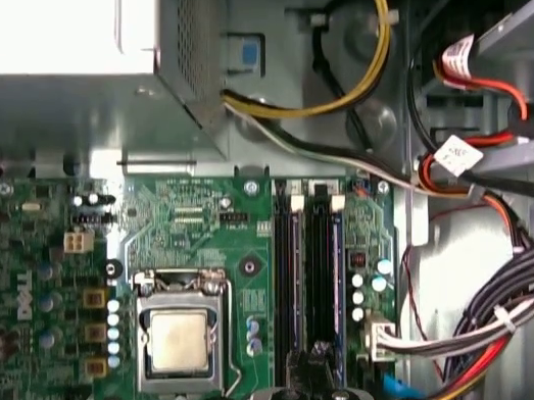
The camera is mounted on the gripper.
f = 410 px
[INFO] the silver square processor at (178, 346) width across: 3.0 centimeters
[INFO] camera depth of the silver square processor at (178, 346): 21.4 centimeters
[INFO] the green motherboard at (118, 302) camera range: 21.6 centimeters
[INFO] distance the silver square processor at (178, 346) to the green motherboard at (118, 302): 4.0 centimeters
